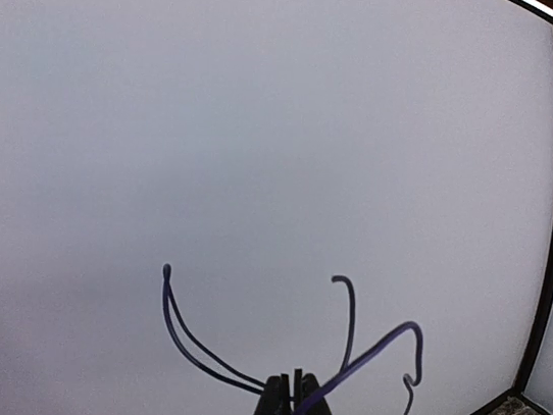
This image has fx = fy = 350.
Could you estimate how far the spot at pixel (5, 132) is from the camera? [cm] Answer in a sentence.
Looking through the camera, the spot at pixel (5, 132) is about 31.0 centimeters away.
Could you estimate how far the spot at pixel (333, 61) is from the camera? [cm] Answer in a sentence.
Looking through the camera, the spot at pixel (333, 61) is about 41.3 centimeters away.
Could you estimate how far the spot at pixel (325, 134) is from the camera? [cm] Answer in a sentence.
Looking through the camera, the spot at pixel (325, 134) is about 43.0 centimeters away.
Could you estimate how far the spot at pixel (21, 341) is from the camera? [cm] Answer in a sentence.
Looking through the camera, the spot at pixel (21, 341) is about 35.3 centimeters away.
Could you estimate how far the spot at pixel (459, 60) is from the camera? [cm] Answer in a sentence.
Looking through the camera, the spot at pixel (459, 60) is about 47.6 centimeters away.
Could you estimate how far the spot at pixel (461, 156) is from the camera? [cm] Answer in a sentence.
Looking through the camera, the spot at pixel (461, 156) is about 51.0 centimeters away.
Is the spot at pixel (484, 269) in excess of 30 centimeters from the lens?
yes
